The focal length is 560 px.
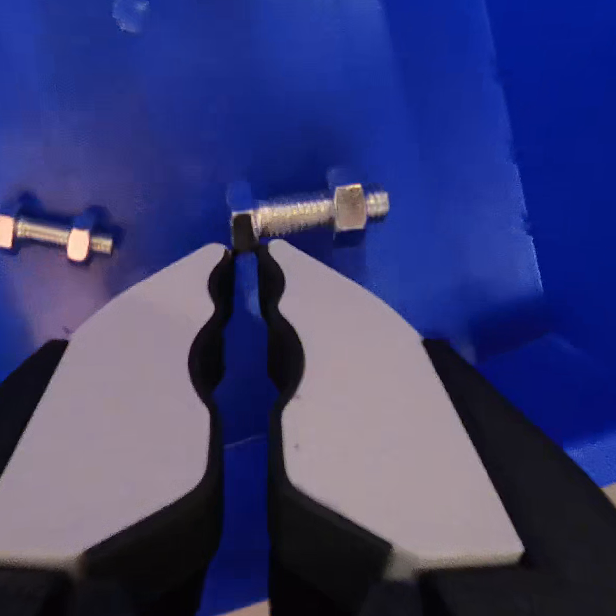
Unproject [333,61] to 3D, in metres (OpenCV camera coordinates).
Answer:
(0.006, -0.069, 0.156)

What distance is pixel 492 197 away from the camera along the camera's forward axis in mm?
175

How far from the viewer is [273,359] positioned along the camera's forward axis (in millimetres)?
105

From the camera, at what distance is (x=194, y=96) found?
0.15m

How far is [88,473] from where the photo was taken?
70 millimetres

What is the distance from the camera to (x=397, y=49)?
0.517 ft

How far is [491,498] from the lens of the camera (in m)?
0.07

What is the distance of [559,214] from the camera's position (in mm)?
164

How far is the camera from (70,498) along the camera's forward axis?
6.7 centimetres

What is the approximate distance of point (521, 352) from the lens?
188 millimetres
